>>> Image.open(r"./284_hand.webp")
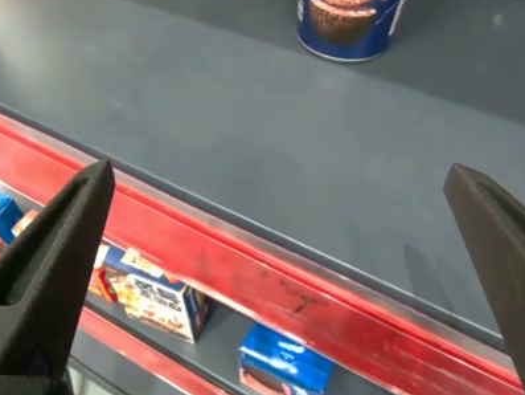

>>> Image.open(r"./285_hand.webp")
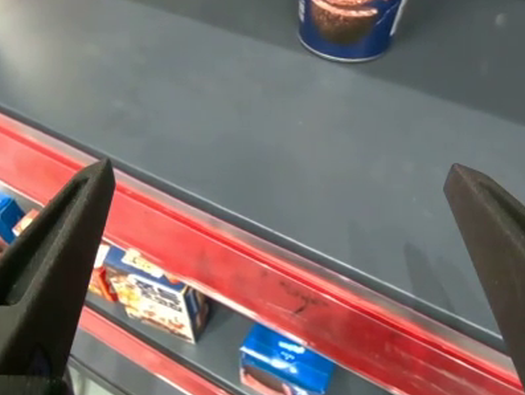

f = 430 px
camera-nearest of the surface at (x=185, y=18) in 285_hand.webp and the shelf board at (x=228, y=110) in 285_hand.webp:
the shelf board at (x=228, y=110) in 285_hand.webp
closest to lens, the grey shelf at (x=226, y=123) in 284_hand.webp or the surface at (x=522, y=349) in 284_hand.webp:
the surface at (x=522, y=349) in 284_hand.webp
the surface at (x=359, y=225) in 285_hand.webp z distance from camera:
20.5 cm
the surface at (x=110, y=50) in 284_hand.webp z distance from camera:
27.7 cm
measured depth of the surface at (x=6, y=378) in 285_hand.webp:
6.0 cm
